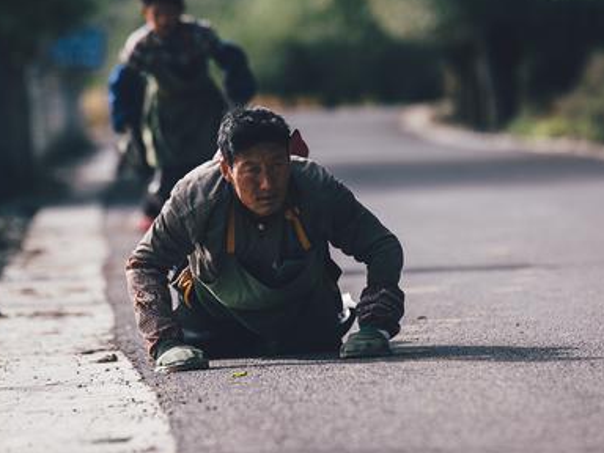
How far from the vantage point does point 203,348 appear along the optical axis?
14388 millimetres

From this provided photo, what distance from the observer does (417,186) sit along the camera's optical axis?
40.9 m

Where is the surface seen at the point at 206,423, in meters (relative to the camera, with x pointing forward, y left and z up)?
(11.07, 0.31, -0.63)

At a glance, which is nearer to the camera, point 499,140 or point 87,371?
point 87,371

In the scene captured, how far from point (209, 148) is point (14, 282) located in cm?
215

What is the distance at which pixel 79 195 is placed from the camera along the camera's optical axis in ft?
149

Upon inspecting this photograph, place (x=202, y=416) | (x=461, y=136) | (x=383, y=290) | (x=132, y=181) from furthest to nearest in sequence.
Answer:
(x=461, y=136) > (x=132, y=181) > (x=383, y=290) > (x=202, y=416)

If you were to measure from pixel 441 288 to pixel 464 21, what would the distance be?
191 feet

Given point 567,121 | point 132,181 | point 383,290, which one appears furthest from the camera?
point 567,121

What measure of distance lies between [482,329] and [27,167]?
122ft

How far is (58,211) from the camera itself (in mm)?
36295

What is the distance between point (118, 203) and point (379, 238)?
26018mm

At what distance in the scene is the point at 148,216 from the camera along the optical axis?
23.7m

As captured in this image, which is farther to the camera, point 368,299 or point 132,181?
point 132,181

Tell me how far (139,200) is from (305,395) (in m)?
28.9

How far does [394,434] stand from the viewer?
10.4 m

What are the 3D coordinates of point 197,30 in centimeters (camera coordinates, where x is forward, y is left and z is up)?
(2033, 62, 116)

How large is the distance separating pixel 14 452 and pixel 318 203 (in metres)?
3.28

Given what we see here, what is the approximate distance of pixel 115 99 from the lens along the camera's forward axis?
20687 millimetres

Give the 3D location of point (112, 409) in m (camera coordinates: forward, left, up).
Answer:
(11.86, 0.65, -0.63)

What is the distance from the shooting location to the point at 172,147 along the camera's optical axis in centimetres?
2083

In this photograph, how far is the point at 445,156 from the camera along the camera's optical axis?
192 ft

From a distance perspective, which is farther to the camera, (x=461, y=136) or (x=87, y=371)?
(x=461, y=136)
